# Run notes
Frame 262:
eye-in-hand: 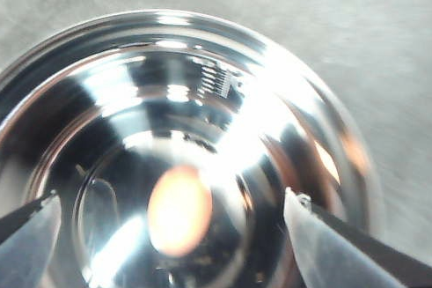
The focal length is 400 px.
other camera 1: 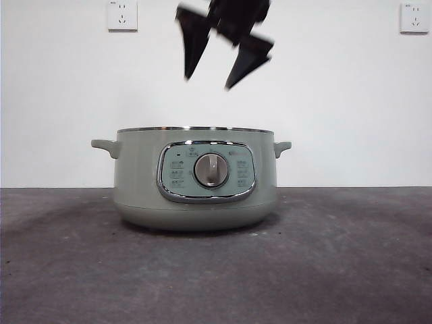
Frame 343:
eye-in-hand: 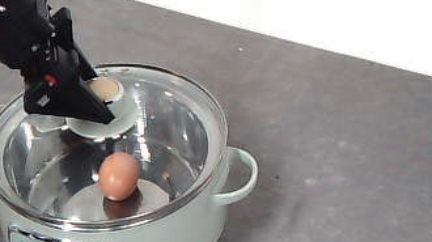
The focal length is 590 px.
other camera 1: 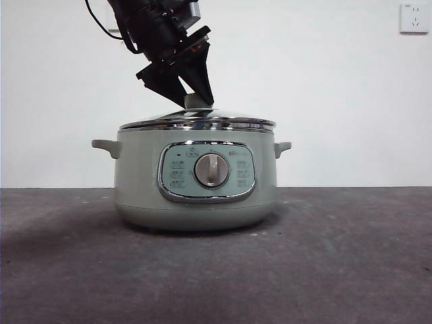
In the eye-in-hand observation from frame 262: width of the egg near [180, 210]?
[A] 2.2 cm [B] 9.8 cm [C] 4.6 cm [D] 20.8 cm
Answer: C
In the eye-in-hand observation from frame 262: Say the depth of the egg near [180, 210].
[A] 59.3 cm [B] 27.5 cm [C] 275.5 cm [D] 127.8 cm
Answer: B
